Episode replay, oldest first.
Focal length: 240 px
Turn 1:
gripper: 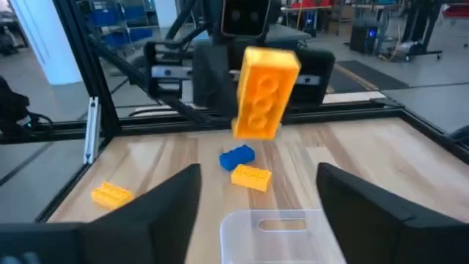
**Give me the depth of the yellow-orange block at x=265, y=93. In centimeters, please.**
15.3

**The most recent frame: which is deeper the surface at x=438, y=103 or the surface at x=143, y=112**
surface at x=438, y=103

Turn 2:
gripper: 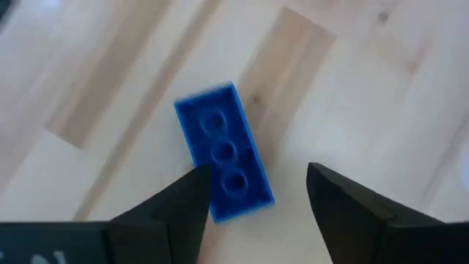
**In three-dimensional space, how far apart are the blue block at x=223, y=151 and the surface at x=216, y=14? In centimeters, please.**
8.5

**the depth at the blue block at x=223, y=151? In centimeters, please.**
11.8

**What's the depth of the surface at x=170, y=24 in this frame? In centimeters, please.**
14.3

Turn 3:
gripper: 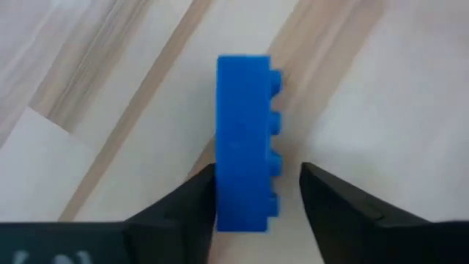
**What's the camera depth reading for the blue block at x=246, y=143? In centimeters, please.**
8.5

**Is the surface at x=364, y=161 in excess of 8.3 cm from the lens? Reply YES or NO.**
YES

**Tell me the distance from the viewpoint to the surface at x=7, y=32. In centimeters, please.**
11.9

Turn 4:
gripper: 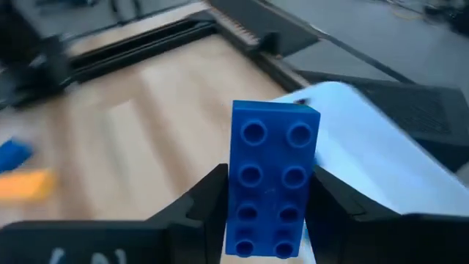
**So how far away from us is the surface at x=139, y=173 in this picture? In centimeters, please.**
31.1

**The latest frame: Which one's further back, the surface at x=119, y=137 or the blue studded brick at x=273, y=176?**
surface at x=119, y=137

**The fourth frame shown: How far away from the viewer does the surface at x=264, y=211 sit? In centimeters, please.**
9.0

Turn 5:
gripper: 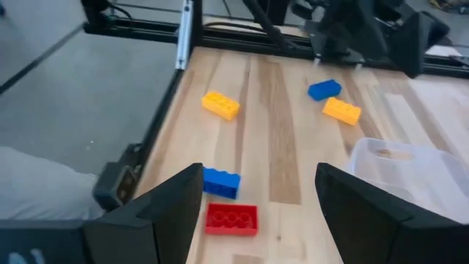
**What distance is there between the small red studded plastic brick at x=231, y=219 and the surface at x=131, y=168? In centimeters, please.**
15.0

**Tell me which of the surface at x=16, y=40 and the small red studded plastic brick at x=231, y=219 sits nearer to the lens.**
small red studded plastic brick at x=231, y=219

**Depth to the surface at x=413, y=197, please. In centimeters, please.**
35.5

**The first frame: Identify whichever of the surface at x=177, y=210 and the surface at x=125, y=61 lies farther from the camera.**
surface at x=125, y=61

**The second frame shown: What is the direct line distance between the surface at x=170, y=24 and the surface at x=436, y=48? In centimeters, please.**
16.3

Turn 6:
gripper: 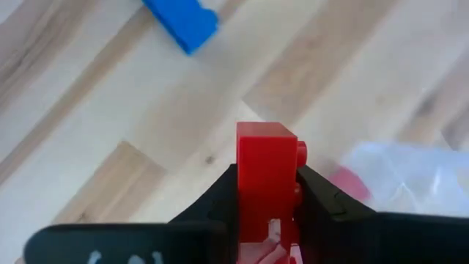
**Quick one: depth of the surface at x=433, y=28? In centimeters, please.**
20.3

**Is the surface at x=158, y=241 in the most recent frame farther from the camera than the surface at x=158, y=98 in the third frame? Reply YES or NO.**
NO

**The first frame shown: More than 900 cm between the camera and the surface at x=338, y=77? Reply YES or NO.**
NO

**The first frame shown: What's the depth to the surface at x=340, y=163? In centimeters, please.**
45.5

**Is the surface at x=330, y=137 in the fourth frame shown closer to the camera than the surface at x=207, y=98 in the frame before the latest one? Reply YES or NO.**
YES

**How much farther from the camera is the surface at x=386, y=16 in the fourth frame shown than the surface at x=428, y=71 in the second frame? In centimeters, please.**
211.2

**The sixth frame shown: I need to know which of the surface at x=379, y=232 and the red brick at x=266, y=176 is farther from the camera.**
red brick at x=266, y=176

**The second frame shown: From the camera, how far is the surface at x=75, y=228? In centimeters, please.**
3.4

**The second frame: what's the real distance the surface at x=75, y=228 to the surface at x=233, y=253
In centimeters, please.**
12.0

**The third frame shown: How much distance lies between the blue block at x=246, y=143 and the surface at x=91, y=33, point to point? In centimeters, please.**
9.9

